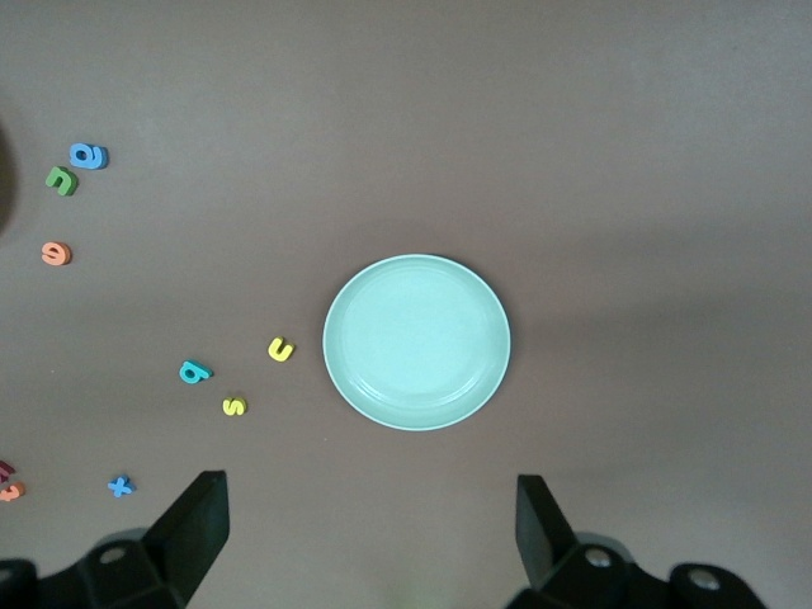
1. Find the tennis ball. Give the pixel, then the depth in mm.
I can't spot any tennis ball.
